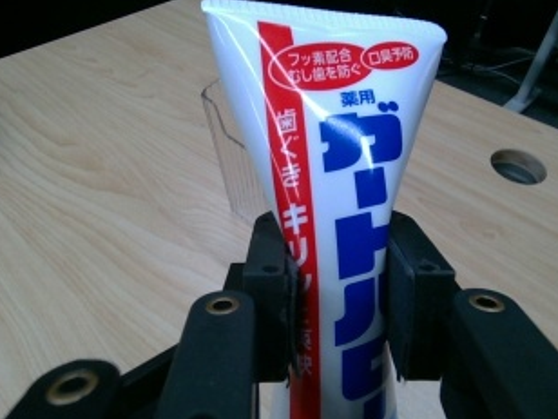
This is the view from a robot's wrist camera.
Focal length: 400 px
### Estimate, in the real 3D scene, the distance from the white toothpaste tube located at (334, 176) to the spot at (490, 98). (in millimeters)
1720 mm

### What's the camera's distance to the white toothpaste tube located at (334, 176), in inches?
3.1 in

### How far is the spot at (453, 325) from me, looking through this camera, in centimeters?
6.6 cm

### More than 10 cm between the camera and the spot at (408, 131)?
no

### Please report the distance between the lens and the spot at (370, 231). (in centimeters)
8.1 cm

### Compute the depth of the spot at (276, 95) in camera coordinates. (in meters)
0.078 m

